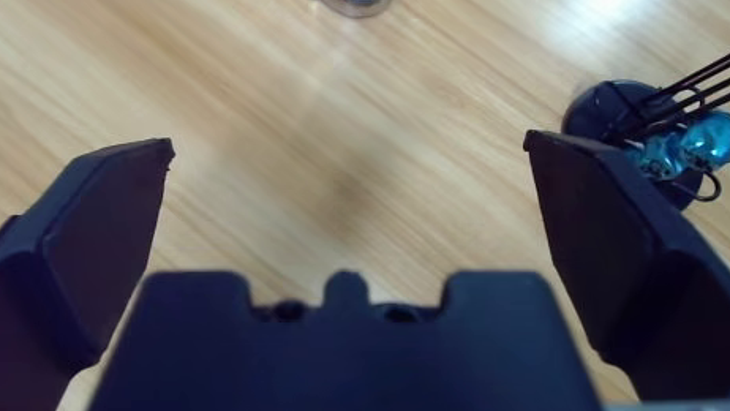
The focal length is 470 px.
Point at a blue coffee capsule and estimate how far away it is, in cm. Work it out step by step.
Position in the image: (721, 136)
Edge pixels: (700, 118), (726, 161)
Apparent span = √((726 - 700)² + (161 - 118)²) = 50 px
Real span ≈ 2.8 cm
Distance from the camera = focal length × real span / apparent span = 470 × 2.8 / 50 = 26.3 cm
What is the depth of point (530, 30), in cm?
37.8
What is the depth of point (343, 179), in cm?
33.3
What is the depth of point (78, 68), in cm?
33.2
